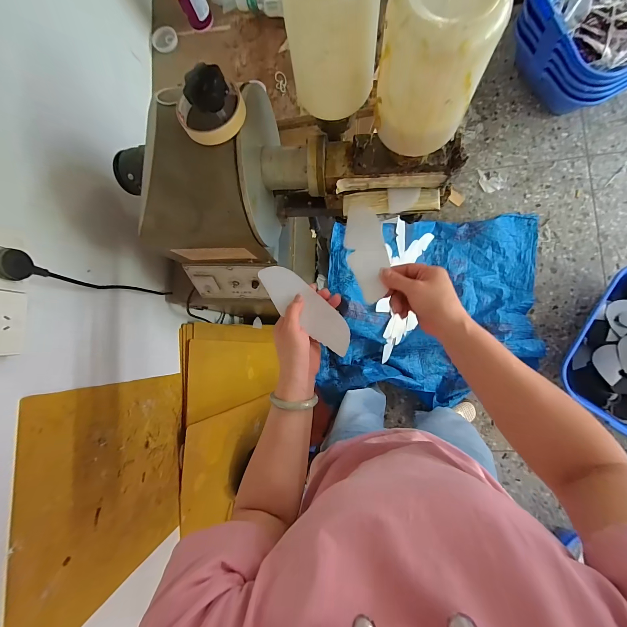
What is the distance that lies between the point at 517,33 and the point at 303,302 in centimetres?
161.4

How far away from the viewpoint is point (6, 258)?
1.214 ft

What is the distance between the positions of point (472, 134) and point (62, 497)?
6.029ft

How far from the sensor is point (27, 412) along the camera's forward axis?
0.434 m

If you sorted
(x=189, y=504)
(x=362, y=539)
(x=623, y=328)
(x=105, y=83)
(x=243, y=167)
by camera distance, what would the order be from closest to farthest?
(x=362, y=539)
(x=243, y=167)
(x=105, y=83)
(x=189, y=504)
(x=623, y=328)

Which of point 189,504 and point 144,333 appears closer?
point 144,333

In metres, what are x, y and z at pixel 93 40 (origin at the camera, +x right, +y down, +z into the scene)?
(-0.468, -0.581, 0.613)

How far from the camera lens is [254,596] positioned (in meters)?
0.200

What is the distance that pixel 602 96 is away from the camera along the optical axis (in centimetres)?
110.7

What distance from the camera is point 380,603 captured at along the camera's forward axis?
18.2 centimetres

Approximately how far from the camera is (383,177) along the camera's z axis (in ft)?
1.407

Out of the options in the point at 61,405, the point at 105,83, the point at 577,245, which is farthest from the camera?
the point at 577,245

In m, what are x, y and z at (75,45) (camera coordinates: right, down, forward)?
(-0.474, -0.534, 0.575)

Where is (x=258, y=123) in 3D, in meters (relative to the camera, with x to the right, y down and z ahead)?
(-0.081, -0.279, 0.425)

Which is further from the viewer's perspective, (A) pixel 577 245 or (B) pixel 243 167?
(A) pixel 577 245

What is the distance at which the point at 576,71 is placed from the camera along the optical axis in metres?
1.063

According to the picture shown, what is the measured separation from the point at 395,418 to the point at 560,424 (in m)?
1.077

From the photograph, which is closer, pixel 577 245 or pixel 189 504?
pixel 189 504

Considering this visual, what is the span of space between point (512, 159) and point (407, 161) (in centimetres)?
129.9

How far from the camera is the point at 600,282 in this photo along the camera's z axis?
1.224 metres

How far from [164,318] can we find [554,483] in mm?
828

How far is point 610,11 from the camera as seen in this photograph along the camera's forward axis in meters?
1.133

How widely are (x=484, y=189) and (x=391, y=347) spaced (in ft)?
2.782
